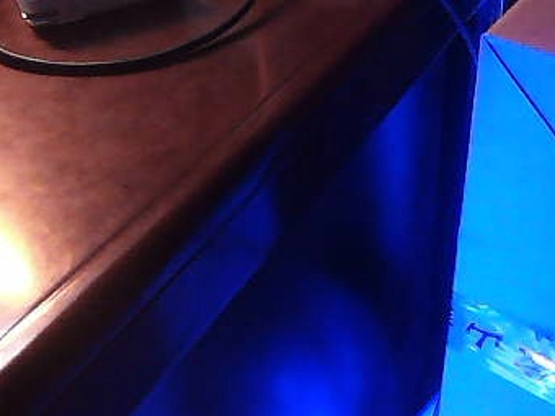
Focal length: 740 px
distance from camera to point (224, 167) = 29.8 centimeters
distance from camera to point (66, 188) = 29.4 centimeters
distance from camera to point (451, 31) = 45.0 centimeters
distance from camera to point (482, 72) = 30.7 centimeters
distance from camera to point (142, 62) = 35.9 centimeters
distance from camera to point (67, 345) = 24.4 centimeters
